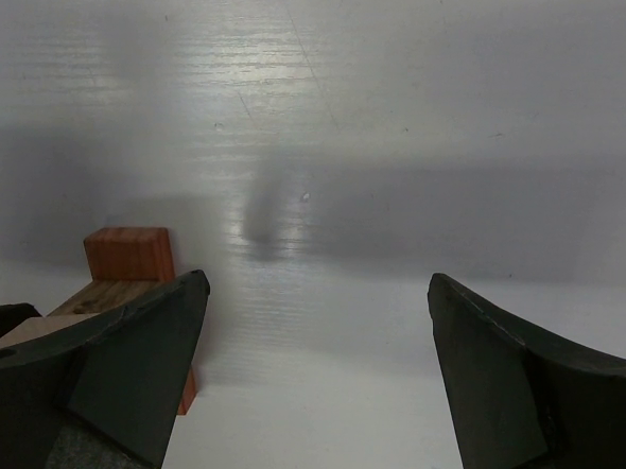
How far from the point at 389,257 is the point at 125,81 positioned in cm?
12.2

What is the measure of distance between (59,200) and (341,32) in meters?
0.135

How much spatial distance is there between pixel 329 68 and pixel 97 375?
11.8 centimetres

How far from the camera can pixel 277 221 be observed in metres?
0.170

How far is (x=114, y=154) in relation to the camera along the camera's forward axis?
0.556 ft

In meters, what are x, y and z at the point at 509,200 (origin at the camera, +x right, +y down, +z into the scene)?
(0.075, -0.013, 0.155)

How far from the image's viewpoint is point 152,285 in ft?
0.550

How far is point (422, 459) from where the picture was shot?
206 millimetres

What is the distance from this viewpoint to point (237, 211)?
0.562 feet

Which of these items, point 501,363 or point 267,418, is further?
point 267,418

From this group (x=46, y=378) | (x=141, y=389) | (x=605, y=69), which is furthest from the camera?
(x=605, y=69)

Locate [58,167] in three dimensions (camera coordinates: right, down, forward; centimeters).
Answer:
(-10.5, -2.8, 17.5)

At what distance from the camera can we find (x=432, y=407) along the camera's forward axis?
194mm

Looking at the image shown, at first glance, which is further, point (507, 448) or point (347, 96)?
point (347, 96)

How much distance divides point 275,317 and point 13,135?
13.1 cm

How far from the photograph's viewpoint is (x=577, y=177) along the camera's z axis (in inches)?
5.84

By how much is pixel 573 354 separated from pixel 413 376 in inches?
4.78

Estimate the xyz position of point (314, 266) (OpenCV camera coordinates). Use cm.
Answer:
(0.1, 1.4, 17.6)

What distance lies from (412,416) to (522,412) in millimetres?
133

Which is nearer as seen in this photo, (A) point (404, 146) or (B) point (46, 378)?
(B) point (46, 378)

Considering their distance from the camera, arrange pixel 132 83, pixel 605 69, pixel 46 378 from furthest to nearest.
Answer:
1. pixel 132 83
2. pixel 605 69
3. pixel 46 378

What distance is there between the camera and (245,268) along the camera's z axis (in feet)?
0.591

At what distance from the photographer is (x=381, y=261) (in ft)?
0.560
